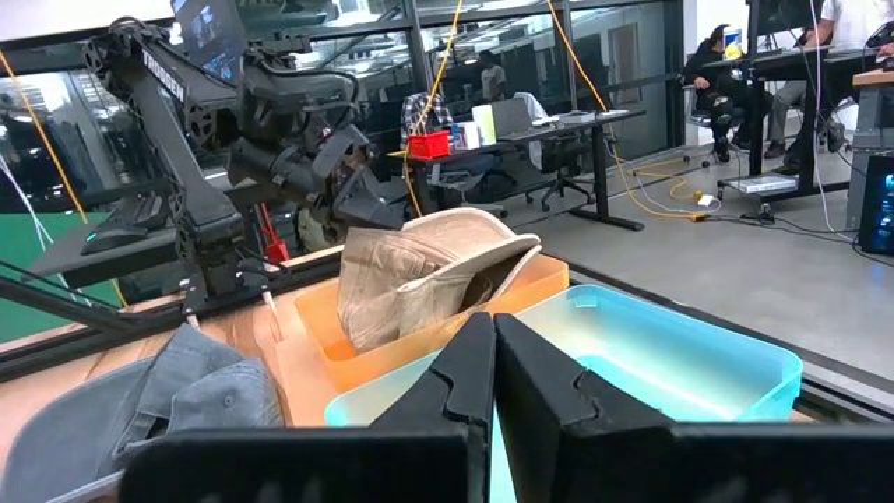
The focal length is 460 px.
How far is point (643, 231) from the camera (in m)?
3.451
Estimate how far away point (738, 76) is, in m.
3.402
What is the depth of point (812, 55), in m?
3.030
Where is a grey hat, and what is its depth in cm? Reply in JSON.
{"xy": [60, 465], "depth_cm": 35.6}
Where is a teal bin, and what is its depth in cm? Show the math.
Location: (708, 375)
Edges: (521, 313), (792, 405)
Size in the image = sqrt((792 - 521)^2 + (405 - 313)^2) = 286 px
Actual size: about 20.5 cm
Depth = focal length * actual size / size in the image = 460 * 20.5 / 286 = 33.0 cm
